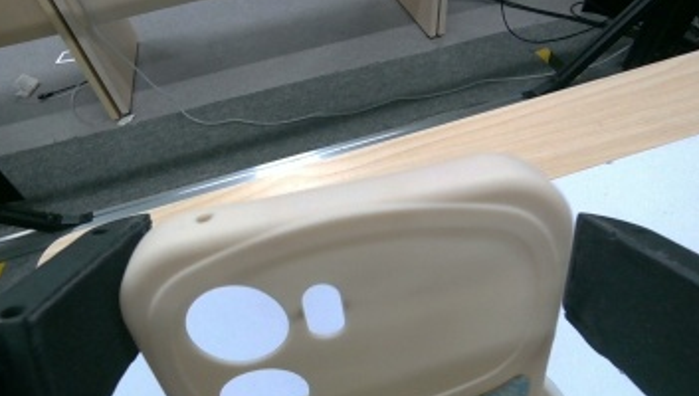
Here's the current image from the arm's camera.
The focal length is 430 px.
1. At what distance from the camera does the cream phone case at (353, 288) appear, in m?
0.073 meters.
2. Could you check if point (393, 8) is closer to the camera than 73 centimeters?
No
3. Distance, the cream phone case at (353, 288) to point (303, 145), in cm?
Looks like 126.7 centimeters.
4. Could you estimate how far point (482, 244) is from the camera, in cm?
7.6 centimeters, roughly.
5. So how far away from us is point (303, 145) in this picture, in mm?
The camera is 1320 millimeters from point (303, 145).
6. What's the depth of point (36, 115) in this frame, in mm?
1524 millimeters from the camera.
